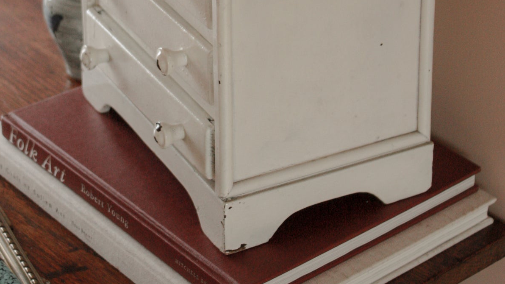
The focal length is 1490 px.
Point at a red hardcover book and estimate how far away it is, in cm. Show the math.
Pixel: (174, 214)
Edges: (5, 137), (471, 192)
Size in the image = sqrt((471 - 5)^2 + (192 - 137)^2) = 469 px
True size: about 32.0 cm
Depth = focal length * true size / size in the image = 1490 * 32.0 / 469 = 101.7 cm
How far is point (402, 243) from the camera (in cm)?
100.3
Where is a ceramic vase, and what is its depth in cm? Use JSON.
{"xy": [65, 15], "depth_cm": 121.0}
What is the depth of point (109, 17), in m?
1.08
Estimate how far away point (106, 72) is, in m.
1.10
